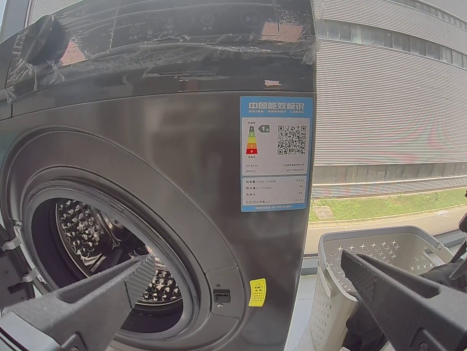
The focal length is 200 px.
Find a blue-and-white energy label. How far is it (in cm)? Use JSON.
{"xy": [275, 151], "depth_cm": 17.8}
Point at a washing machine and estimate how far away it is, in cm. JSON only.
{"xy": [184, 130], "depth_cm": 17.3}
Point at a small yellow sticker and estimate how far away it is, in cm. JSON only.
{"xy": [256, 291], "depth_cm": 21.7}
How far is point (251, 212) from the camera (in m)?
0.19
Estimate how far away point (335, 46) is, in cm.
80.0
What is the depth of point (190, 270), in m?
0.21
